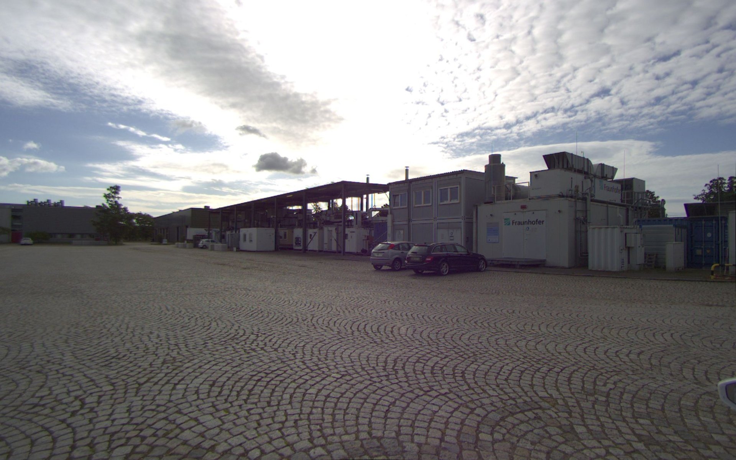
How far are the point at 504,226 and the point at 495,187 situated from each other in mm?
2507

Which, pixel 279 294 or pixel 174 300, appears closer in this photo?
pixel 174 300

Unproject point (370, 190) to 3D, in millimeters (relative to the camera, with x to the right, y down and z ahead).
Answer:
(-13, -4970, 45903)

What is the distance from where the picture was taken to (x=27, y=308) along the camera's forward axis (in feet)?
22.8

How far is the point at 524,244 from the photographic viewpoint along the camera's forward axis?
21.0 m

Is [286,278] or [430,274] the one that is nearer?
[286,278]

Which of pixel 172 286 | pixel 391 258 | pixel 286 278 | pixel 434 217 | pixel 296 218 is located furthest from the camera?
pixel 296 218

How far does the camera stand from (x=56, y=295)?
845 cm

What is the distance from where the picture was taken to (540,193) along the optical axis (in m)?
20.6

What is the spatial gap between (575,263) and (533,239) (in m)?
2.34

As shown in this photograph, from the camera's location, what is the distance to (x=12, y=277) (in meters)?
12.6

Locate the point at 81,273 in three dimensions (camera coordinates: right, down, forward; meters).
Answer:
(-10.94, 1.48, 14.24)

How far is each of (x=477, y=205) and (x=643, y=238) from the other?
879 centimetres

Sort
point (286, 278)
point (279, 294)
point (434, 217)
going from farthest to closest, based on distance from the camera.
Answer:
point (434, 217), point (286, 278), point (279, 294)

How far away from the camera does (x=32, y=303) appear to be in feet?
24.2

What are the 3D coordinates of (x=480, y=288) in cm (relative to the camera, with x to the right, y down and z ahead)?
(360, 174, 1235)

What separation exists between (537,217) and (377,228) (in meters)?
17.2

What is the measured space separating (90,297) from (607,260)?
1973 centimetres

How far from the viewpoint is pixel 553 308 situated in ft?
26.0

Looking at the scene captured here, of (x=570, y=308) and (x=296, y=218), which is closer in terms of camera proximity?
(x=570, y=308)

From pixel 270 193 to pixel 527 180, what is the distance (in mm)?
36292

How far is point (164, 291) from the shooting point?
932 centimetres

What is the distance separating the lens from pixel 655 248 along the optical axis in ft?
63.2
